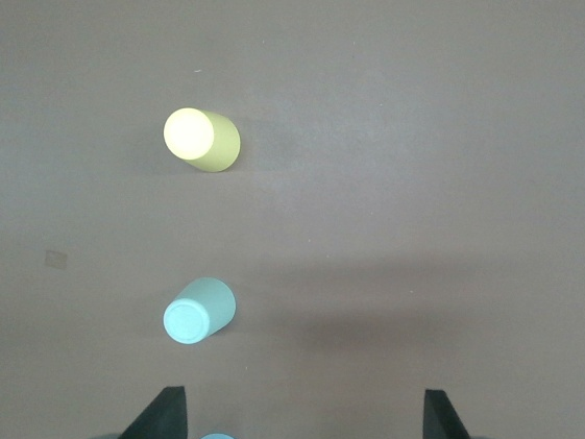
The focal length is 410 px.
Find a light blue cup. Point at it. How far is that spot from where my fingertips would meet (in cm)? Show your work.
Where the fingertips would meet: pixel (309, 398), depth ≈ 16.4 cm
Light blue cup: pixel (204, 307), depth ≈ 48.1 cm
Forward = object depth - fingertip depth = 48.1 - 16.4 = 31.7 cm
Right of the fingertips ≈ -14.6 cm
Down from the fingertips ≈ 0.6 cm
Distance = √(forward² + right² + down²) = √(31.7² + (-14.6)² + 0.6²) = 34.9 cm
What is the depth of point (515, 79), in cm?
51.1
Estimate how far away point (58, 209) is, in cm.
54.7
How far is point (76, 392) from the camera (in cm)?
58.5
